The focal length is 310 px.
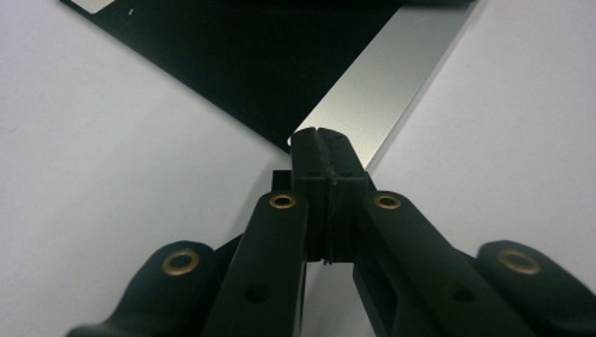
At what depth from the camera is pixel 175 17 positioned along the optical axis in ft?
0.45

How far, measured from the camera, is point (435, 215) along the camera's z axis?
108 mm

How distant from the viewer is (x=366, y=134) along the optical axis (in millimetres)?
121

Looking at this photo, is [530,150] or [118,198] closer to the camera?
[118,198]

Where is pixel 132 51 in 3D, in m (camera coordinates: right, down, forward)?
(-0.071, -0.050, 0.129)

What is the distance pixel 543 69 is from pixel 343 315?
0.479ft

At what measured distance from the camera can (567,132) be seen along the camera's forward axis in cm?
12.8

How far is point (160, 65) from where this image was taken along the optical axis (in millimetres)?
127

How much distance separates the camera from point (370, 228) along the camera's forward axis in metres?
0.07

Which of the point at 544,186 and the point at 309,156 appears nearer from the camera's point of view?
the point at 309,156

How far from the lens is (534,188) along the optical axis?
11.6cm

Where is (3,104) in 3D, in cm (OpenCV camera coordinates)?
(-11.1, -2.4, 11.4)

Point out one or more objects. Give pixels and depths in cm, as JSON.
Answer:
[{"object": "plate", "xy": [267, 63], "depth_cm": 12.4}]

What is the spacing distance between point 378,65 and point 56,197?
13.4 centimetres

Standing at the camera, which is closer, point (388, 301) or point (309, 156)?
point (388, 301)

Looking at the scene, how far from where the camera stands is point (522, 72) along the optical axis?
14.1 centimetres

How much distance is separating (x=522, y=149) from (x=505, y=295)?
9.4 centimetres

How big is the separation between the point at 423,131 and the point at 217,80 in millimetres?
87
